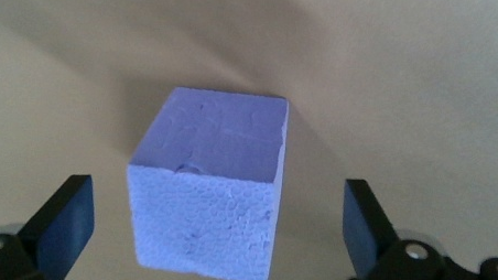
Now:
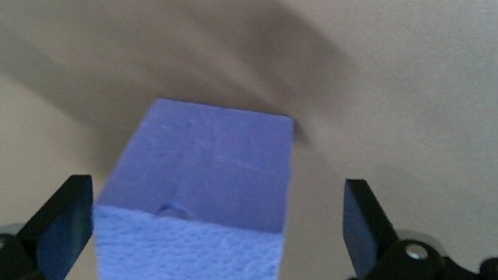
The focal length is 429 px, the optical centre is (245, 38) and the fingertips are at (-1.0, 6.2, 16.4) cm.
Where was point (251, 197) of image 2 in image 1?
[250, 158]
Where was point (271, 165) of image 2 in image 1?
[268, 135]
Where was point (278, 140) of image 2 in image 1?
[274, 117]
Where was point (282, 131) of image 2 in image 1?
[279, 110]
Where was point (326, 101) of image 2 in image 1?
[321, 84]
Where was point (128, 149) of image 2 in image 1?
[152, 125]
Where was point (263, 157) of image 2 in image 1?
[262, 129]
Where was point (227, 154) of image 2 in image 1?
[232, 128]
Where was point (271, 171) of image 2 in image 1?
[267, 139]
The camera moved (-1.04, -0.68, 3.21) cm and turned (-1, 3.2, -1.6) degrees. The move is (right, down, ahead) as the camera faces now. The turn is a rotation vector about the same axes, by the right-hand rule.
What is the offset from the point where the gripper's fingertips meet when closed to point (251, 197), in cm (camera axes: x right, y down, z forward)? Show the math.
In image 1: (250, 158)
Lens distortion: small
Corrected for the turn = (250, 158) rotated by (1, -3.2, 1.6) degrees = (223, 150)
Disparity in y = 150 - 197 = -47 px
Pixels from centre = 150 - 38 = 112 px
Depth = (focal length · move down - pixels from centre · move ahead) / disparity = (429 · (-0.68) - 112 · 3.21) / (-47) = (-291.72 - 359.52) / (-47) = -651.24 / (-47) = 13.9 cm
Right of the camera = (x - centre x) · depth / focal length = (251 - 245) · 13.9 / 429 = 0.2 cm
Down from the camera = (y - centre y) · depth / focal length = (197 - 38) · 13.9 / 429 = 5.2 cm
Offset = (right, down, depth) - fingertips = (0.2, 5.2, 13.9) - (-1.0, 6.2, 16.4) = (1.2, -1.0, -2.5) cm
Would the fingertips close on that exact spot? maybe
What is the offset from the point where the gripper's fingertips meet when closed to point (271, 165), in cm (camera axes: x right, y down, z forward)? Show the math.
In image 1: (268, 135)
Lens distortion: small
Corrected for the turn = (268, 135) rotated by (1, -3.2, 1.6) degrees = (241, 127)
Disparity in y = 127 - 165 = -38 px
Pixels from centre = 127 - 38 = 89 px
Depth = (focal length · move down - pixels from centre · move ahead) / disparity = (429 · (-0.68) - 89 · 3.21) / (-38) = (-291.72 - 285.69) / (-38) = -577.41 / (-38) = 15.2 cm
Right of the camera = (x - centre x) · depth / focal length = (271 - 245) · 15.2 / 429 = 0.9 cm
Down from the camera = (y - centre y) · depth / focal length = (165 - 38) · 15.2 / 429 = 4.5 cm
Offset = (right, down, depth) - fingertips = (0.9, 4.5, 15.2) - (-1.0, 6.2, 16.4) = (1.9, -1.7, -1.2) cm
Would the fingertips close on that exact spot? maybe
